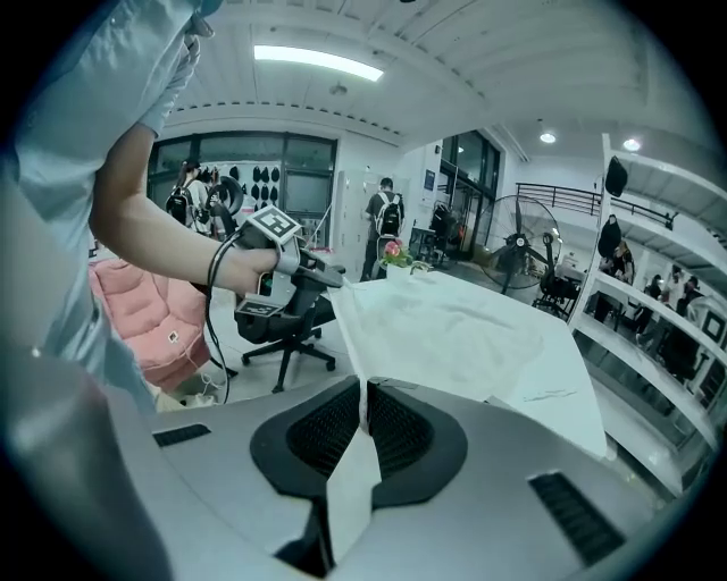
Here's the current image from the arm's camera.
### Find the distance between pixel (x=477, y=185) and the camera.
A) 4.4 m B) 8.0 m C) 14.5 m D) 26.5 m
A) 4.4 m

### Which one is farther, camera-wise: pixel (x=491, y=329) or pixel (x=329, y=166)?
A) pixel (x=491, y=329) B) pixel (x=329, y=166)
B) pixel (x=329, y=166)

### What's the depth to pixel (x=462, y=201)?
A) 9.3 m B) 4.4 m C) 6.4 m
B) 4.4 m

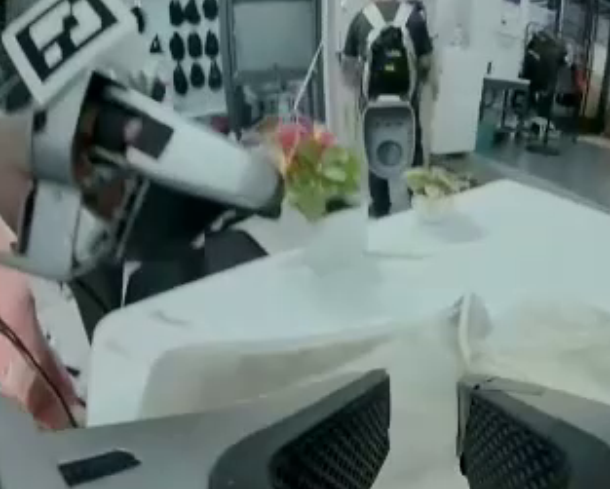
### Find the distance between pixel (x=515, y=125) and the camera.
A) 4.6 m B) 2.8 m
B) 2.8 m

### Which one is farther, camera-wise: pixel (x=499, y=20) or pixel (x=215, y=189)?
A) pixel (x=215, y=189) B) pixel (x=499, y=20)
B) pixel (x=499, y=20)

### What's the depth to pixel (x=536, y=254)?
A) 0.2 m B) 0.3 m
B) 0.3 m

